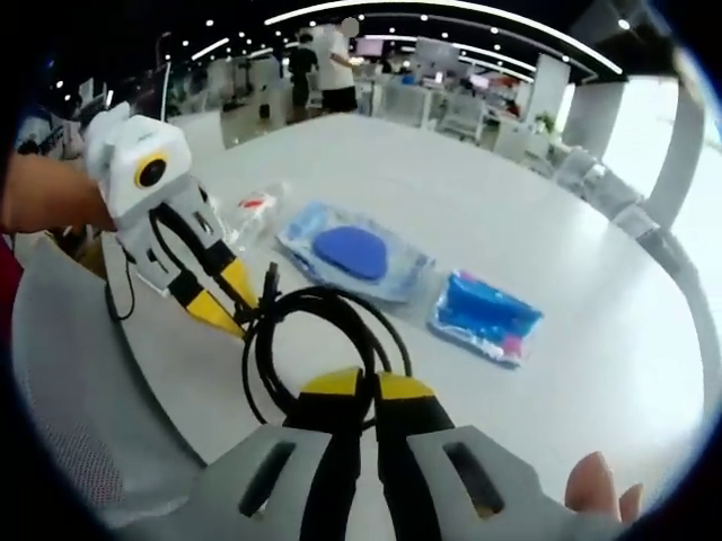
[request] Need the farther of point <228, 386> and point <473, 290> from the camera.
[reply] Point <473, 290>.
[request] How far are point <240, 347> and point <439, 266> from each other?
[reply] 28.3 centimeters.
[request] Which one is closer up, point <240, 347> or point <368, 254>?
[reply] Point <240, 347>.
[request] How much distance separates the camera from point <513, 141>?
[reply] 218.8 centimeters.
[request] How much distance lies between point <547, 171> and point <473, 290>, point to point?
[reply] 251.8 centimeters.
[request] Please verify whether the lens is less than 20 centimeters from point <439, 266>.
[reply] Nope.
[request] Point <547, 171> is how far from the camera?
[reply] 179.5 centimeters.
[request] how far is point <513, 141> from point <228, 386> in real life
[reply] 320.1 centimeters.
